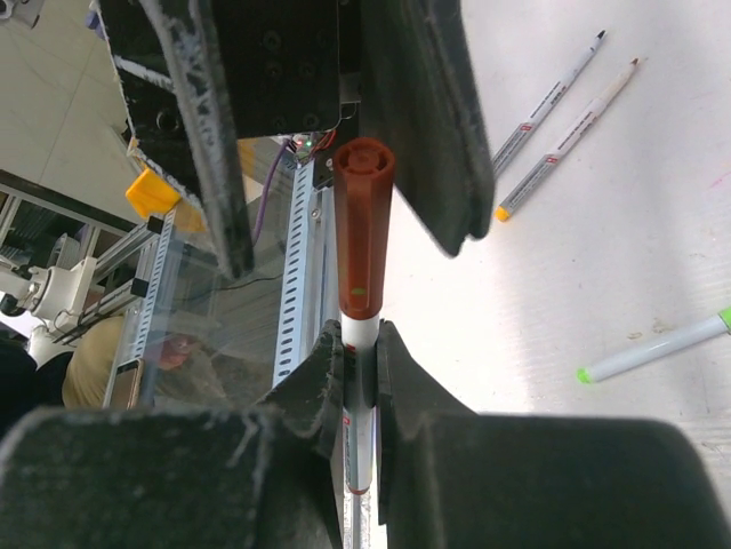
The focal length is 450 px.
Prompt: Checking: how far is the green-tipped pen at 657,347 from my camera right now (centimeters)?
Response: about 22.3 cm

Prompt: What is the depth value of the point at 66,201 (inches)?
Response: about 92.9 in

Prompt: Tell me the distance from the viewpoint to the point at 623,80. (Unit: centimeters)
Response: about 28.6 cm

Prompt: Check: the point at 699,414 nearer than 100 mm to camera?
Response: no

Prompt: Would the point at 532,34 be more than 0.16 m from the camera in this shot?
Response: yes

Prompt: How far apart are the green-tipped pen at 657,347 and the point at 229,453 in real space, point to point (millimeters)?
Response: about 248 mm

